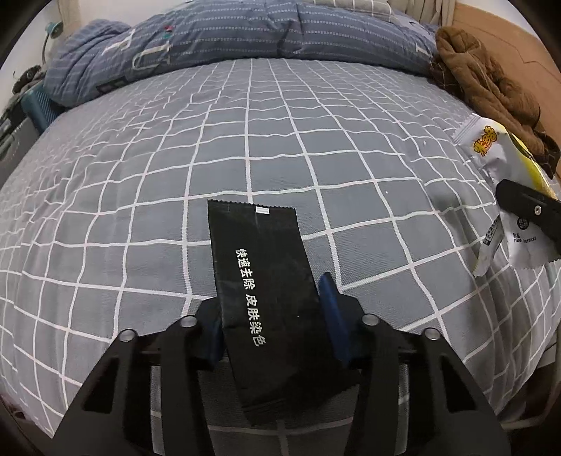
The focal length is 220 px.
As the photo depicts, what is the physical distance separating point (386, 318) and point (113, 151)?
312 mm

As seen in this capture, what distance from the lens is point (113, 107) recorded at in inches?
13.58

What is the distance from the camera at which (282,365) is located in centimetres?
7.6

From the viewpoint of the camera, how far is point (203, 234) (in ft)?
0.429

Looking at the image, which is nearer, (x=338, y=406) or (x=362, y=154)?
(x=338, y=406)

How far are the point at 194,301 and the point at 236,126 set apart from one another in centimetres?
18.1

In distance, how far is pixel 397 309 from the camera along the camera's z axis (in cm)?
9.6

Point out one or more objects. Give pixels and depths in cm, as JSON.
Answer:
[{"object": "checked bedspread", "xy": [245, 140], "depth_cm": 18.8}, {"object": "black sachet", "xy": [261, 281], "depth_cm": 9.7}]

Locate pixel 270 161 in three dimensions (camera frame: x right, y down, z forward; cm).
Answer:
(-0.6, -5.6, 16.9)

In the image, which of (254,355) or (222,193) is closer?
(254,355)

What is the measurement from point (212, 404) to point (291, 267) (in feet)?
0.270

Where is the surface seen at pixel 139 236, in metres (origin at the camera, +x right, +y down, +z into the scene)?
(-0.100, 0.004, 0.132)

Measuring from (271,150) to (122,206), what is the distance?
5.49 inches

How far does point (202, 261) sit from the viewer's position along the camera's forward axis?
119 millimetres

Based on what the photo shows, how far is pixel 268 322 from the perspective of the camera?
86 mm

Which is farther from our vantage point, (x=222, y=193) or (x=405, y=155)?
(x=405, y=155)

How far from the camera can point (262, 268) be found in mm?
101

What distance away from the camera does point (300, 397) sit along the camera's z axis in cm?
6.9
